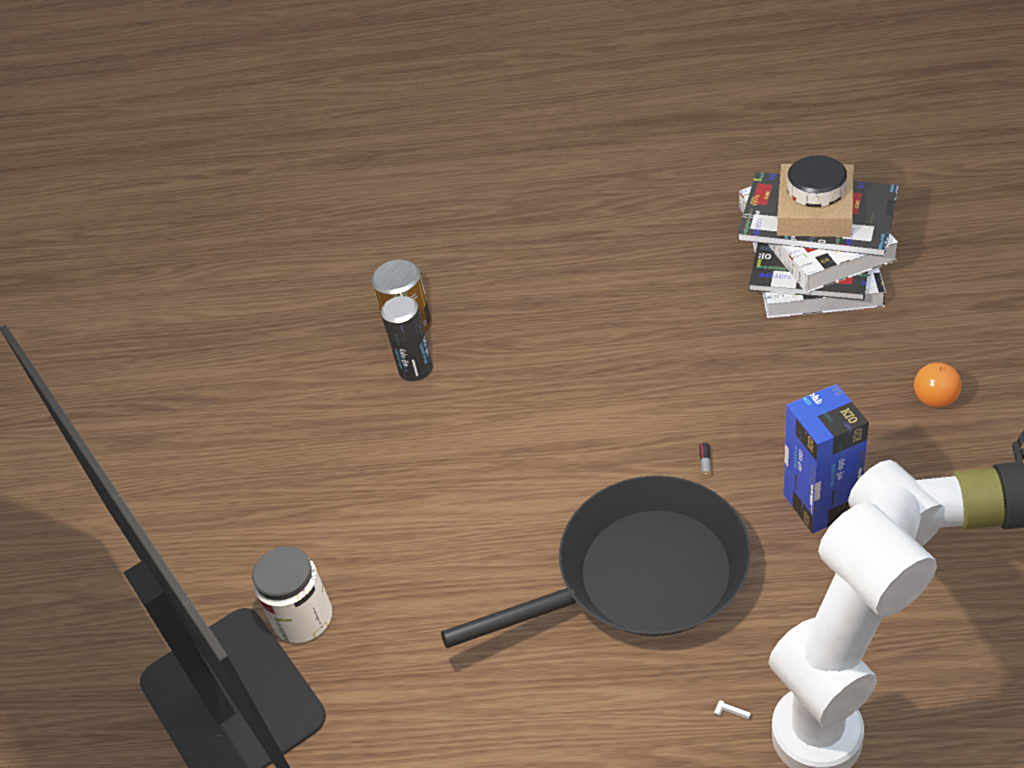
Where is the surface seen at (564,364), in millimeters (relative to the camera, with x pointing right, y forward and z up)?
(78, 1943, 29)

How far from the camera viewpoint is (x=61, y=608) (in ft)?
5.788

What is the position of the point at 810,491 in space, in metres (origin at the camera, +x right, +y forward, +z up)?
(0.372, 1.633, -0.134)

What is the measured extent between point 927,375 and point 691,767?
634mm

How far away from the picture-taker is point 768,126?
88.82 inches

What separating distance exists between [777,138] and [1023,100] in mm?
416

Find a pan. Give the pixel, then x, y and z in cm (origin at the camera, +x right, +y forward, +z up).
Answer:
(641, 561), at (16.7, 168.7, -22.8)

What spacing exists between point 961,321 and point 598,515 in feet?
2.042

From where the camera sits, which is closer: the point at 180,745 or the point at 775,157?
the point at 180,745

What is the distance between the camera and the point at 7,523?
6.163 ft

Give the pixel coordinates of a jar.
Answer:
[292,594]

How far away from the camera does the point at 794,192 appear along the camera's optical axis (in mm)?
1908

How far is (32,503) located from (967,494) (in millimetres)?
1279

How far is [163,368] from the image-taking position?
2.051 meters

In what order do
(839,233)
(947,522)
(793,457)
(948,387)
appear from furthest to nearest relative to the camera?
(839,233) > (948,387) > (793,457) > (947,522)

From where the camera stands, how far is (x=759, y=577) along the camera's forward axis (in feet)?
5.419

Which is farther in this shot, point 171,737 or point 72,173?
point 72,173

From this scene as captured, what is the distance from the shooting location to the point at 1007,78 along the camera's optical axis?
7.407 feet

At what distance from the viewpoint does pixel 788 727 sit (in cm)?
147.4
